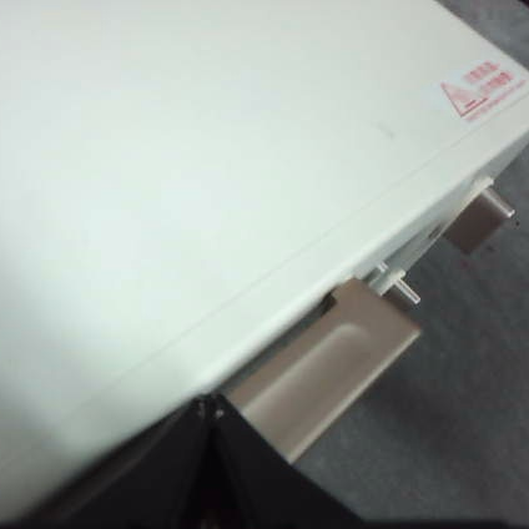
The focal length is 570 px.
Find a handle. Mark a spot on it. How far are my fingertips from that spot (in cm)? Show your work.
Where the fingertips would meet: at (214, 436), depth ≈ 12.3 cm
Handle: at (326, 368), depth ≈ 15.6 cm
Ahead = object depth − fingertip depth = 15.6 − 12.3 = 3.3 cm
Right of the fingertips ≈ 3.1 cm
Down from the fingertips ≈ -1.1 cm
Distance = √(ahead² + right² + down²) = √(3.3² + 3.1² + (-1.1)²) = 4.7 cm
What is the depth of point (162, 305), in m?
0.145
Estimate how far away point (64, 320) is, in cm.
13.8
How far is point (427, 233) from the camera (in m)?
0.240
